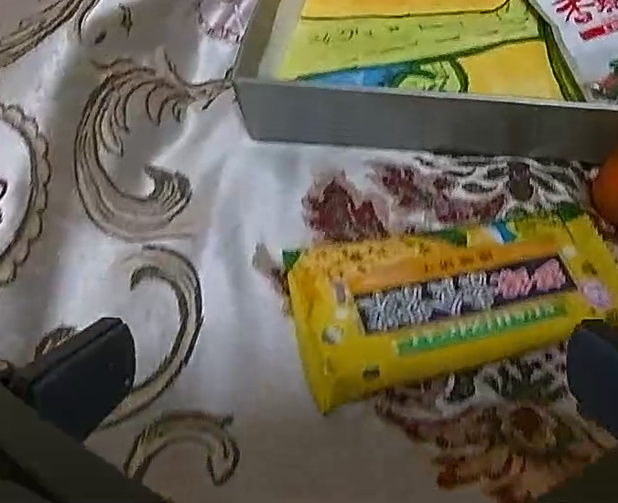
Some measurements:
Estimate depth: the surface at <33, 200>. 21.2 cm
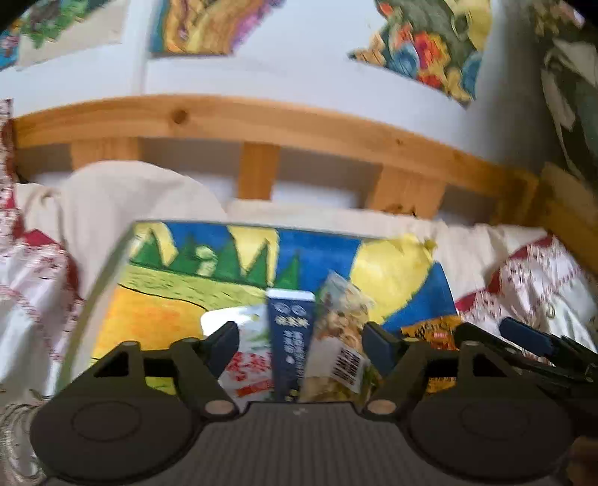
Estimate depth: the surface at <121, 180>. 28.4 cm
